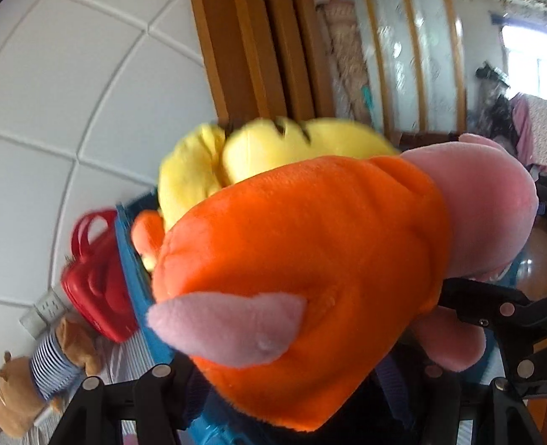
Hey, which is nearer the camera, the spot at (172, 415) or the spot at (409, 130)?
The spot at (172, 415).
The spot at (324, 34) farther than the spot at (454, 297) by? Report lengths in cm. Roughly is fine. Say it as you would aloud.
Eighty-one centimetres.
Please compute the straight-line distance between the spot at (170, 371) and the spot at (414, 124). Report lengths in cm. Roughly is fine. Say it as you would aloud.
One hundred fifty-one centimetres.
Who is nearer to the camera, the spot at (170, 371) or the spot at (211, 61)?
The spot at (170, 371).
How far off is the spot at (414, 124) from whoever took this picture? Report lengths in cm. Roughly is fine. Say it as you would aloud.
One hundred twenty centimetres.
